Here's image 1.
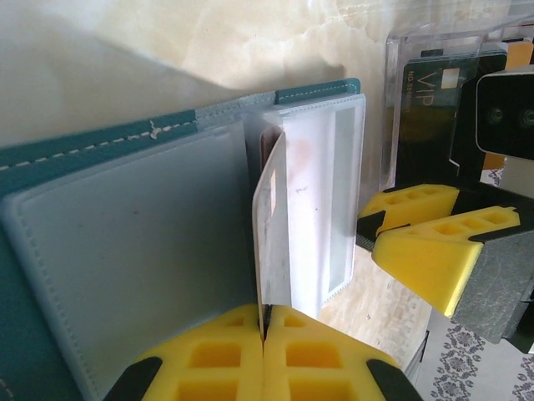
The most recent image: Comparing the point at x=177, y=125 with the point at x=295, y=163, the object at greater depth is the point at x=295, y=163.
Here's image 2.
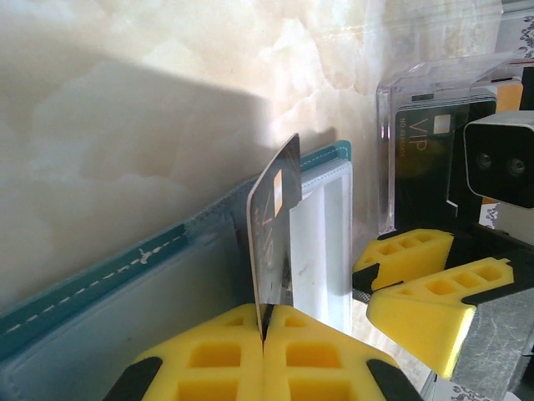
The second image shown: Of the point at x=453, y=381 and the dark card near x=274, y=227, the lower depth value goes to the dark card near x=274, y=227.
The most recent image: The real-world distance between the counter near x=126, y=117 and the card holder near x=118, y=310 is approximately 4.4 centimeters.
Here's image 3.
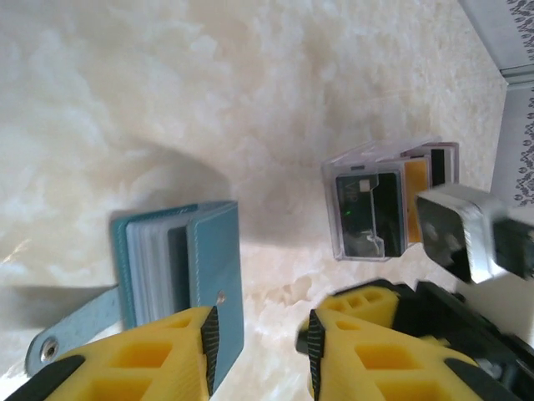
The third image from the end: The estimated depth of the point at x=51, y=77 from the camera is 6.4 centimeters.
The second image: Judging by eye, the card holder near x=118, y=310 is 7.2 centimeters from the camera.
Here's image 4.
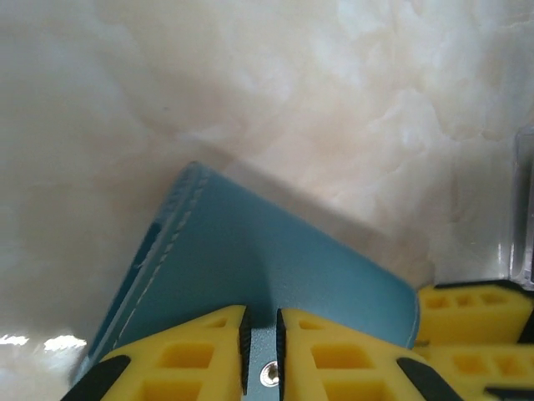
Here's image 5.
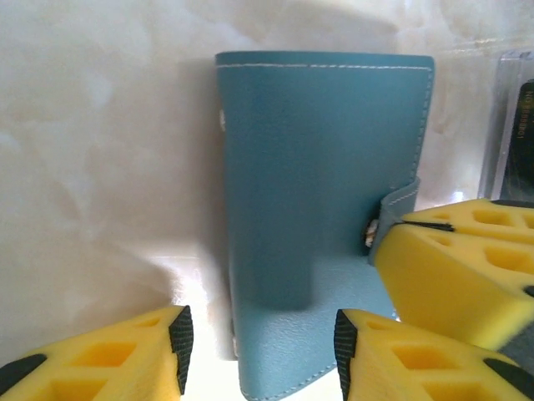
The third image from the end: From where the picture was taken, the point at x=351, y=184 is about 30.7 centimeters away.
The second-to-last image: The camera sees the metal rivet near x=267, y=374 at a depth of 9.8 centimeters.
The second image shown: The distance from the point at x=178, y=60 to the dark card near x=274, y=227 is 5.0 centimeters.
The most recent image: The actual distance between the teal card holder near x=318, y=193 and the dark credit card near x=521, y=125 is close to 15.7 centimeters.
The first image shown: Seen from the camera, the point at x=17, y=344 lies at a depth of 6.1 centimeters.
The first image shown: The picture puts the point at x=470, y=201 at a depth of 18.0 centimeters.
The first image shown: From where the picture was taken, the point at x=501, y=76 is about 16.5 centimeters away.
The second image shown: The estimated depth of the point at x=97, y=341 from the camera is 6.9 centimeters.
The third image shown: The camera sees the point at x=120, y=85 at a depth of 18.4 centimeters.
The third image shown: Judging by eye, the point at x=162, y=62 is 19.9 centimeters from the camera.
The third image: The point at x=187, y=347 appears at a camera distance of 6.7 centimeters.
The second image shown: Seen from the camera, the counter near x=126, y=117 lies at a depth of 7.7 centimeters.
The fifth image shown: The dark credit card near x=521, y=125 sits 17.6 centimeters from the camera.
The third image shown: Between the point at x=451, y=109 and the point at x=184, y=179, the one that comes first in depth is the point at x=184, y=179.
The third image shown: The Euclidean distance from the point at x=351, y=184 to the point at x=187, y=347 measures 26.4 centimeters.
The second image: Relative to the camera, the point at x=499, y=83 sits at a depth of 20.6 centimeters.
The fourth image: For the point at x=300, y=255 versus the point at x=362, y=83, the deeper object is the point at x=362, y=83.
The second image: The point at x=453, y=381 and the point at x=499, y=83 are 18.1 centimeters apart.
